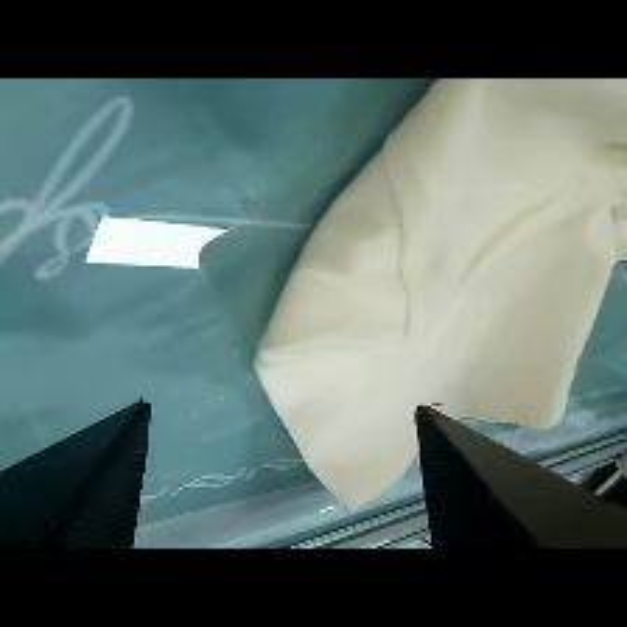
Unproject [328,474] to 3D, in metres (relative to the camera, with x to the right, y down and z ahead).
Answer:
(0.017, 0.071, 0.318)

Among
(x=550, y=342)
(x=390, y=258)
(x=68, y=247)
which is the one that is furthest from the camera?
(x=550, y=342)

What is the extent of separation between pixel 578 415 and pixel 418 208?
1.114ft

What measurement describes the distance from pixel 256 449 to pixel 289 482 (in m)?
0.05

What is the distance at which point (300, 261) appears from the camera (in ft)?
0.65

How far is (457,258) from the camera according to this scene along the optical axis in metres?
0.25

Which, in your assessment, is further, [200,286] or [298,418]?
[298,418]

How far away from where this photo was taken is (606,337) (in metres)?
0.40

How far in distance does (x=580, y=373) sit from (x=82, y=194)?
367 millimetres

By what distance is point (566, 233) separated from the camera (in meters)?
0.28

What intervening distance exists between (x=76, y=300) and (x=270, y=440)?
12.3cm

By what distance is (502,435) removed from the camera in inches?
16.77

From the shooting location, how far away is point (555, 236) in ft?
0.91

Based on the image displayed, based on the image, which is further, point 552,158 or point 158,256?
point 552,158

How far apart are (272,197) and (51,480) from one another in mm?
109

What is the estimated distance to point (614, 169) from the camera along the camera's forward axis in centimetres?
26.6

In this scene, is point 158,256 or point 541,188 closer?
point 158,256

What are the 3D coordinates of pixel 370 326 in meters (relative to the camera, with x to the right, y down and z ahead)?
(0.029, 0.001, 0.247)

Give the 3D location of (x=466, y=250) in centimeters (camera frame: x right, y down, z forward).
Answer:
(6.4, -2.7, 24.7)

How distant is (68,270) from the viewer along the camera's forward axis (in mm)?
155

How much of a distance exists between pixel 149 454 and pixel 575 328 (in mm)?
245

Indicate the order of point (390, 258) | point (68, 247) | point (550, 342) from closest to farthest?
1. point (68, 247)
2. point (390, 258)
3. point (550, 342)

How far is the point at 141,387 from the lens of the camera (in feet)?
0.65
